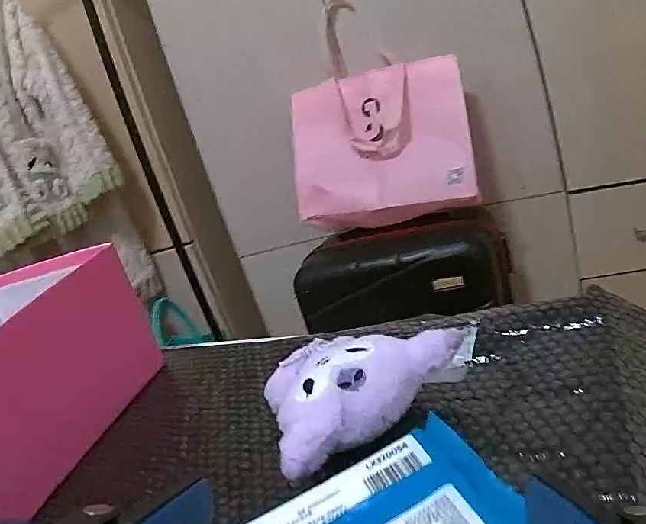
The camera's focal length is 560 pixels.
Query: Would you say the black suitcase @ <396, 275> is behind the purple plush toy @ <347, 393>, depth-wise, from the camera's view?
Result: Yes
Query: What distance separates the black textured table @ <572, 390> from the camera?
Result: The depth is 25 cm.
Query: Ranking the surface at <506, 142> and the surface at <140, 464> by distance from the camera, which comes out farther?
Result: I'd go with the surface at <506, 142>.
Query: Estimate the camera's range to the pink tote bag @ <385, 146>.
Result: It's 94 cm away.
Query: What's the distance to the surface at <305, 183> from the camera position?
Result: 100 cm.
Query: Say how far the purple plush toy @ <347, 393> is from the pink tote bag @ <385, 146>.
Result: Looks like 73 cm.
